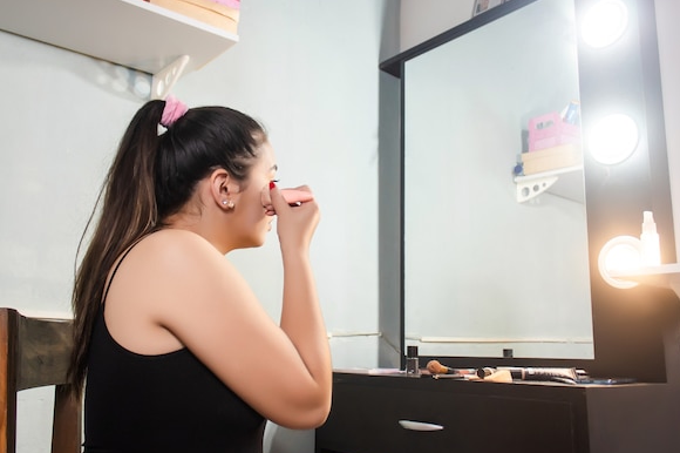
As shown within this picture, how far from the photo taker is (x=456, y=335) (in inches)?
61.0

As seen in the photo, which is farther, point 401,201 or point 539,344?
point 401,201

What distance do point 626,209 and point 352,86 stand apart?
2.81 feet

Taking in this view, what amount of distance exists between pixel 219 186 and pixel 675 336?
0.86 meters

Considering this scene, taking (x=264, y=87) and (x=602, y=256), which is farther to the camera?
(x=264, y=87)

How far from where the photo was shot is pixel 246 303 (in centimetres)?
72

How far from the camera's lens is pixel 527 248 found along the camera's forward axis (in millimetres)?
1428

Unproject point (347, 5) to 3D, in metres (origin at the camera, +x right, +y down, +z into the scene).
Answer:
(0.02, -0.64, 1.84)

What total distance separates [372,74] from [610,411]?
3.95 feet

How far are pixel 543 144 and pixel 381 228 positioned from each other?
1.79 ft

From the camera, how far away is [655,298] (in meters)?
1.16

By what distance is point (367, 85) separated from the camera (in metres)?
1.85

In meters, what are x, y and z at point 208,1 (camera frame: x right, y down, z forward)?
(-0.26, -0.44, 1.25)

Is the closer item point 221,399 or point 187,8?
point 221,399

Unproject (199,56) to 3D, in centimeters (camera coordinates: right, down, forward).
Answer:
(-29, -35, 132)

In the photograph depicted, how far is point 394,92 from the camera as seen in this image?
1899 mm

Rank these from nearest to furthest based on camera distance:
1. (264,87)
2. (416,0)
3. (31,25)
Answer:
(31,25) → (264,87) → (416,0)

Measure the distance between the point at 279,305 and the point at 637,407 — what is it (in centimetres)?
84

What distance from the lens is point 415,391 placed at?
1.19 meters

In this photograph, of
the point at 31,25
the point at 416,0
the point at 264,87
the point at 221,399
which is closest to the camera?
the point at 221,399

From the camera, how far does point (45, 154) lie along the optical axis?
1.24 m

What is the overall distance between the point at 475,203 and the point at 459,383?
58cm

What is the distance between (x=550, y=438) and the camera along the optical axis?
0.96 m
